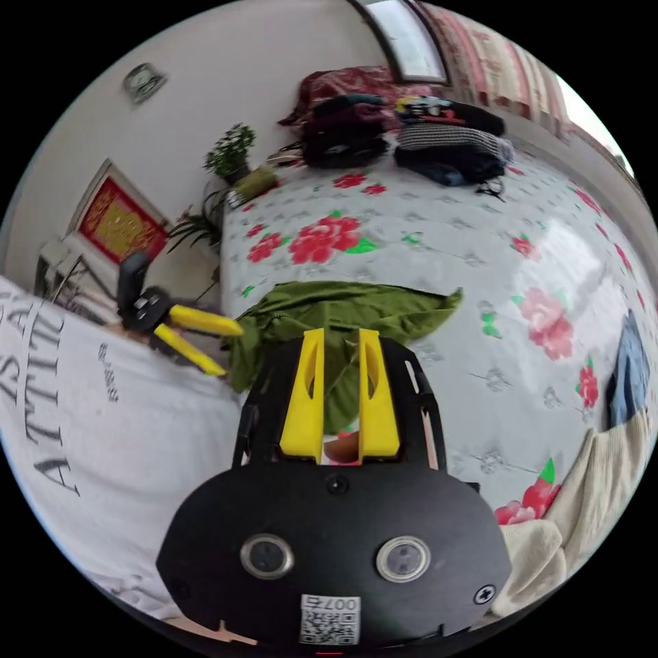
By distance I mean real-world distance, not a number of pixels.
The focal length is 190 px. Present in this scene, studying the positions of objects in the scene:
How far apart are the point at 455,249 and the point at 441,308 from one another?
201mm

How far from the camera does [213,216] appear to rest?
1.57 metres

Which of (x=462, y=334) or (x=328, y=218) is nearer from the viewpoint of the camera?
(x=462, y=334)

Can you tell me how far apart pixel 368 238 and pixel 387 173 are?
52.9 cm

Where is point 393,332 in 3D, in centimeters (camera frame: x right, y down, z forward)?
(12.0, -1.0, 36.5)

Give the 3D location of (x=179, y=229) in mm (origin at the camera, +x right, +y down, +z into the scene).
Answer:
(-1676, -1193, 1537)

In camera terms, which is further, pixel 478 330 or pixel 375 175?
pixel 375 175

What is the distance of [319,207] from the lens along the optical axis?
70.5 cm

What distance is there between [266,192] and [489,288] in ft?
4.43

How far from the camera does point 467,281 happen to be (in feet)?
1.24

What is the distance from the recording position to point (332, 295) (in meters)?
0.46

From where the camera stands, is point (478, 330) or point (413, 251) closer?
point (478, 330)

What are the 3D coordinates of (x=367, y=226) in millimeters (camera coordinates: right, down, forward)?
(115, -356, 555)

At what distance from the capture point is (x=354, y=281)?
475 mm

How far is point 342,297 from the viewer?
0.46 m

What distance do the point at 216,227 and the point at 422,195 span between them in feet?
6.65

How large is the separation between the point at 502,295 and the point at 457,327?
15.5cm

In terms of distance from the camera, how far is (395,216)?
54.1 cm

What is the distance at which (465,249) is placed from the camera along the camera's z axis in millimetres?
411

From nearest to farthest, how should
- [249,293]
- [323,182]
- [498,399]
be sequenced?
[498,399]
[249,293]
[323,182]

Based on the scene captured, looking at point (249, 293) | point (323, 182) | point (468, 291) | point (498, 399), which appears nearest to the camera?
point (498, 399)

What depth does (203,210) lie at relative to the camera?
1.47 metres

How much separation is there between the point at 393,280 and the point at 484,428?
14.67 inches
